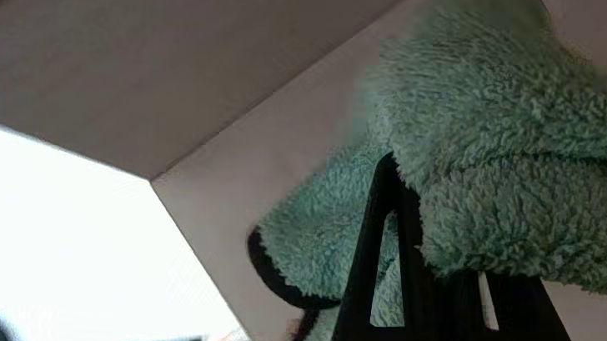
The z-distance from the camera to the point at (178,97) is 27.3cm.
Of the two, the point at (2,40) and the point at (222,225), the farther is the point at (222,225).
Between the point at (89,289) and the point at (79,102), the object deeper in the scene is the point at (89,289).
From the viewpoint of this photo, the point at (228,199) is 30.2cm away.
